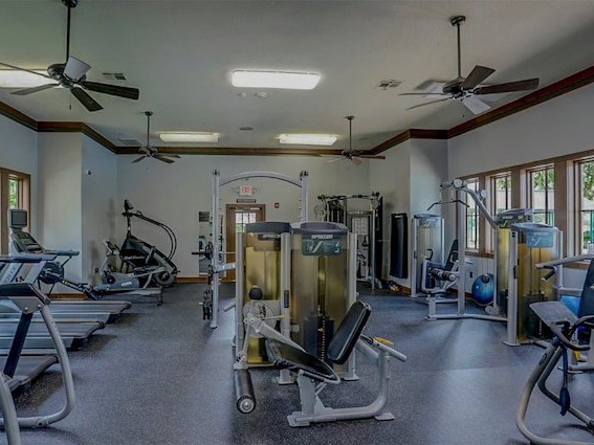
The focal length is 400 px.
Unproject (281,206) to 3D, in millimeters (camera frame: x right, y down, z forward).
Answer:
(-379, -381, 9594)

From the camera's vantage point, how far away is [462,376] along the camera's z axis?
141 inches

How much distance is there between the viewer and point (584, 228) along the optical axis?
5.09 m

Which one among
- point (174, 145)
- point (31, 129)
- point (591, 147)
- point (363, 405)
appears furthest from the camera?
point (174, 145)

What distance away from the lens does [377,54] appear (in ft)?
13.9

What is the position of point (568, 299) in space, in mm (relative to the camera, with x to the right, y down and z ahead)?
(3290, 940, 4800)

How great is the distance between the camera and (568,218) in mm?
5210

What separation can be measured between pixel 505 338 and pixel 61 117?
24.7 feet

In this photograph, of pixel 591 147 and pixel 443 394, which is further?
pixel 591 147

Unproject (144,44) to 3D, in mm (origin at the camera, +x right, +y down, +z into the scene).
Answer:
(-1535, -1788, 3981)

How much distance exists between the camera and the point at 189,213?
9332 millimetres

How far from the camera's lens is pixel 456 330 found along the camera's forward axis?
515cm

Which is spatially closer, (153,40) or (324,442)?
(324,442)

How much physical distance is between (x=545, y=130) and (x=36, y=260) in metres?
6.48

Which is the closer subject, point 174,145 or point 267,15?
point 267,15

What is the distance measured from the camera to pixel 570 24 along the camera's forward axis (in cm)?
363

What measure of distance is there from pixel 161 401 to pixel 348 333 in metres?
1.59

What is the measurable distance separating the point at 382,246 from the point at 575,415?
21.0 feet

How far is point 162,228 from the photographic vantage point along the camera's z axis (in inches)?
365

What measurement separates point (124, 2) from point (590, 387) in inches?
197

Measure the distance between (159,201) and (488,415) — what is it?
8118 millimetres

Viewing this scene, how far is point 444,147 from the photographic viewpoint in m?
7.85

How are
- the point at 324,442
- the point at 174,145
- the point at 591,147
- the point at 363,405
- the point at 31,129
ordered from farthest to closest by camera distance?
the point at 174,145, the point at 31,129, the point at 591,147, the point at 363,405, the point at 324,442
